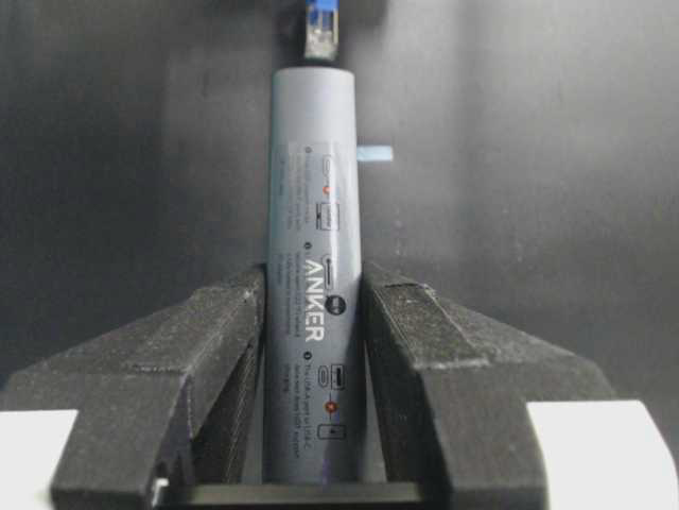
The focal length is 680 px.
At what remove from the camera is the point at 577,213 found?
28.1 cm

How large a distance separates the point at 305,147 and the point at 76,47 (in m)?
0.173

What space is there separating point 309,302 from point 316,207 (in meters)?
0.022

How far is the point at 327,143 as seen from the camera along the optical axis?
0.509ft

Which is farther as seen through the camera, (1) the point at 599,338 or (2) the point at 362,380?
(1) the point at 599,338

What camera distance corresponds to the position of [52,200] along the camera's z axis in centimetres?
27.1

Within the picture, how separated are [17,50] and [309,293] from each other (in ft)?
0.676

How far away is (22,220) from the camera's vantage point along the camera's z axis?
0.882 ft

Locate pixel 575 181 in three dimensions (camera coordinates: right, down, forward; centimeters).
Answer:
(10.4, -2.9, 28.4)

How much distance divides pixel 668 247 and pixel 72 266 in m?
0.243

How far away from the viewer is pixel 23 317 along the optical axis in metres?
0.263

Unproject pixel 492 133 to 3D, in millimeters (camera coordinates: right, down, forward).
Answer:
(70, -50, 286)

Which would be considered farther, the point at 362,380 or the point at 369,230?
the point at 369,230

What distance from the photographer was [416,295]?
4.95 inches

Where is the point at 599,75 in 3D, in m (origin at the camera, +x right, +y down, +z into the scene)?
(0.118, -0.076, 0.292)

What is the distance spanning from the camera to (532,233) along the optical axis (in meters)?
0.279

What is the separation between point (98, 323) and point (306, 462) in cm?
15.3

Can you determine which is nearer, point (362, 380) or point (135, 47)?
point (362, 380)

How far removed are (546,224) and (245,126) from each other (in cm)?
13.1

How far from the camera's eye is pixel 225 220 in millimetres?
273

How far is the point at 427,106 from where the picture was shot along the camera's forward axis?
0.286 metres
